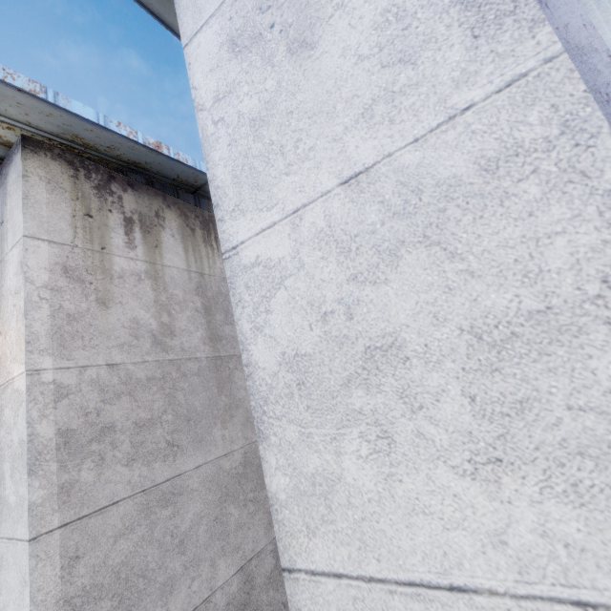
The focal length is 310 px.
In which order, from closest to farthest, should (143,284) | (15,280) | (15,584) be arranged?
(15,584) < (15,280) < (143,284)

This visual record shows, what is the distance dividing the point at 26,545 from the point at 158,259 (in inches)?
127

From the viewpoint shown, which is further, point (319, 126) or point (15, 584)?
point (15, 584)

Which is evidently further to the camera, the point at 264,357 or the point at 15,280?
the point at 15,280

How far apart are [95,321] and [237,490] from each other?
9.33ft

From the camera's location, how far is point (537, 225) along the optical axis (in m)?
0.86

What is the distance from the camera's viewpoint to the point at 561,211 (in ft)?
2.72

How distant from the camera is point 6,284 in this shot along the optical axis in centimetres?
325

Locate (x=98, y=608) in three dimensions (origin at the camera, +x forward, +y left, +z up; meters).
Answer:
(2.65, 1.79, -2.63)

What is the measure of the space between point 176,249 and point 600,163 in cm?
480

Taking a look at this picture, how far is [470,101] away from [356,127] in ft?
1.28

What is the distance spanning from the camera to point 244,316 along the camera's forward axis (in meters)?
1.41

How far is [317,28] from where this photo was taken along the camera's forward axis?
1322 mm

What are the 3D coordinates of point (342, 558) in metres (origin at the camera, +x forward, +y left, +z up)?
(1.07, -0.13, -0.89)

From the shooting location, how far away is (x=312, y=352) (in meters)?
1.20

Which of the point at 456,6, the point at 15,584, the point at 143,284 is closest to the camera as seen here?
the point at 456,6

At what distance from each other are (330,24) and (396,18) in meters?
0.30

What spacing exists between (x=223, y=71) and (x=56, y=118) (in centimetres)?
300

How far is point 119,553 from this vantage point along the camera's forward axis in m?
2.90

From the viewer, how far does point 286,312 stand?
1.29m

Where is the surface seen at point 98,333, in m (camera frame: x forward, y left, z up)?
(3.38, 2.29, -0.31)

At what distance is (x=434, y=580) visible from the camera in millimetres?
917
